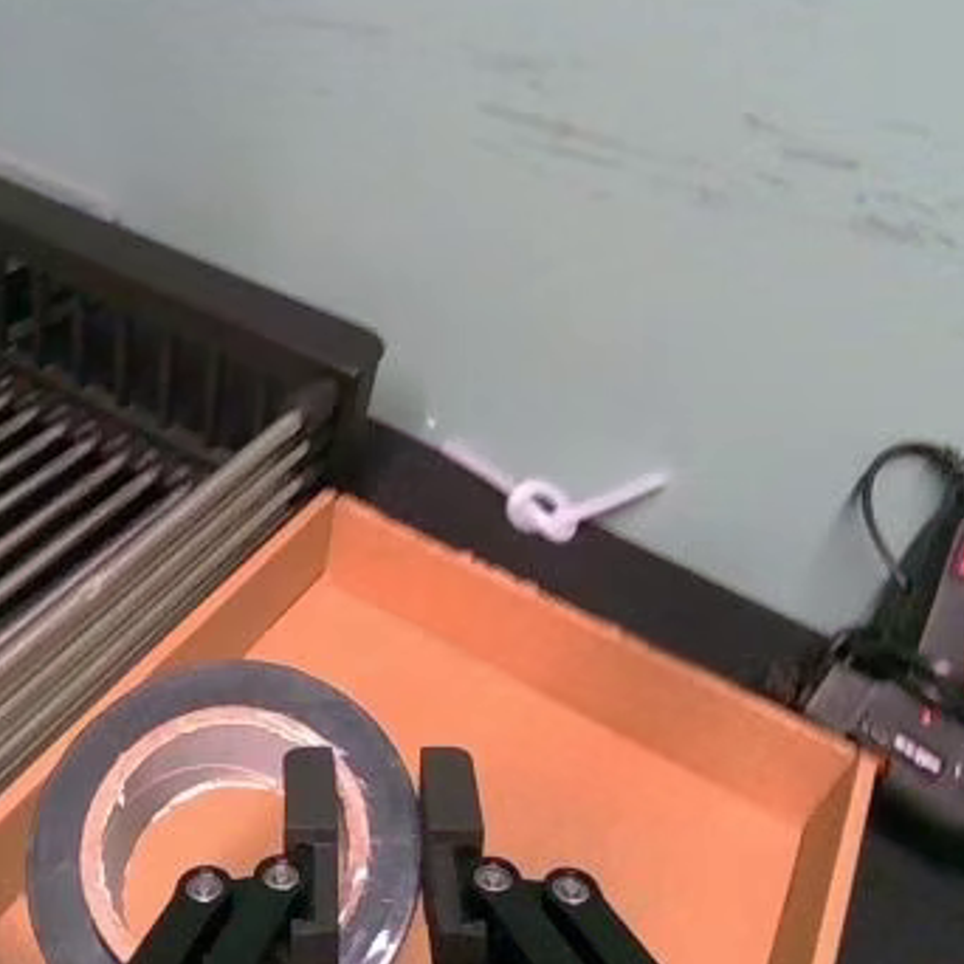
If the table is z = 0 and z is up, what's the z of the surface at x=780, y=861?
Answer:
~0.0 centimetres.
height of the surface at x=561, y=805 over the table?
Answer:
~0.0 centimetres.
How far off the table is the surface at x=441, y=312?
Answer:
~6.5 centimetres.
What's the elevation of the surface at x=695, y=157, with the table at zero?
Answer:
~16.4 centimetres.
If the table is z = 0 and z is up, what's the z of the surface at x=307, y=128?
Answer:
~12.2 centimetres.
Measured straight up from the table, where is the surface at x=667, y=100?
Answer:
~18.0 centimetres.
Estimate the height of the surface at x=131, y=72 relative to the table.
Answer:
~11.7 centimetres.
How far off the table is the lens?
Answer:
~29.2 centimetres.
